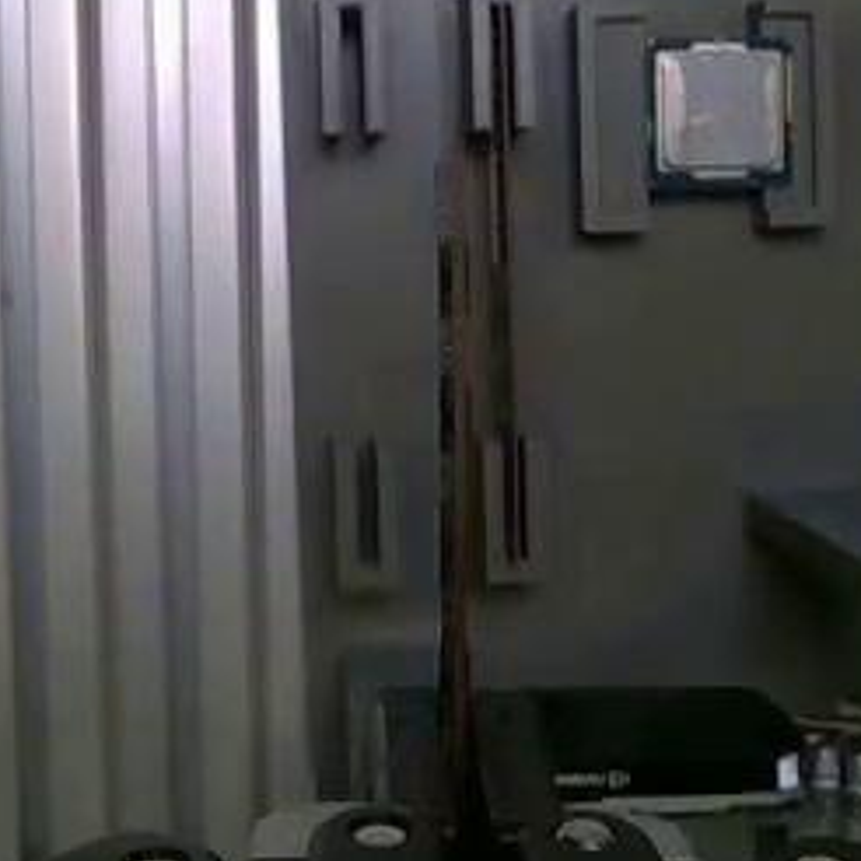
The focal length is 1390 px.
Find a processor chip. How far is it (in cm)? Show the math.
Position in the image: (719, 89)
Opposite edges: (719, 43), (719, 183)
Span in pixels = 183 - 43 = 140 px
Physical span ≈ 3.4 cm
Distance = focal length · physical span / span in pixels = 1390 · 3.4 / 140 = 33.8 cm
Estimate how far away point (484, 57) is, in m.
0.33
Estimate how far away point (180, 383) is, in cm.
35.5
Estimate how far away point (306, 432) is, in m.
0.35
